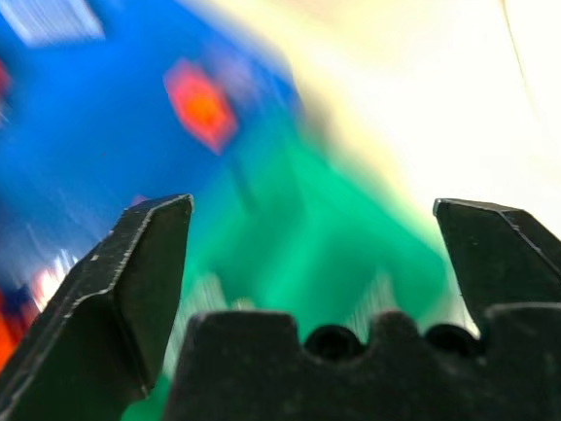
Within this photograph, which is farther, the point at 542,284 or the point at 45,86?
the point at 45,86

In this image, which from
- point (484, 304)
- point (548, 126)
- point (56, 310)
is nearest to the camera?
point (56, 310)

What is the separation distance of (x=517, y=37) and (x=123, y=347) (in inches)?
12.67

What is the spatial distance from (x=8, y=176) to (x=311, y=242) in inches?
6.79

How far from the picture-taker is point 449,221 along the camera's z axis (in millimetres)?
95

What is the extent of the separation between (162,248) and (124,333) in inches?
0.75

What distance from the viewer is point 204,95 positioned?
0.226m

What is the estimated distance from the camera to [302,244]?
0.213 m

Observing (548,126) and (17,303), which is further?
(548,126)

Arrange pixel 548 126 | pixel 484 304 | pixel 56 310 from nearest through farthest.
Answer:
pixel 56 310 < pixel 484 304 < pixel 548 126

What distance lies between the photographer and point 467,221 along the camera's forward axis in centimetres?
8.7

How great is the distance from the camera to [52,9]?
0.781 feet

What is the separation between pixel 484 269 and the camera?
0.080 m

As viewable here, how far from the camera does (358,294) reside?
210 mm

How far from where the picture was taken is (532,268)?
0.066m

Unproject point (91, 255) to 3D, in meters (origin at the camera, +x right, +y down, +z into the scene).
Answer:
(-0.032, 0.008, 0.066)

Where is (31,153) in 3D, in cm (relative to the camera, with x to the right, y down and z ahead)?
(-14.2, -3.3, 21.8)

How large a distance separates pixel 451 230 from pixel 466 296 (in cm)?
1.6

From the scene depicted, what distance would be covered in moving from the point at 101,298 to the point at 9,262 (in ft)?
0.602

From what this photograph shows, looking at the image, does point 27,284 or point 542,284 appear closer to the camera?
point 542,284

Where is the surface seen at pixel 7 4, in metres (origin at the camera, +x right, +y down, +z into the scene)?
(-0.169, -0.128, 0.236)

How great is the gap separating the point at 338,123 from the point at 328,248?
82 mm

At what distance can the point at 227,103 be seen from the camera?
8.88 inches
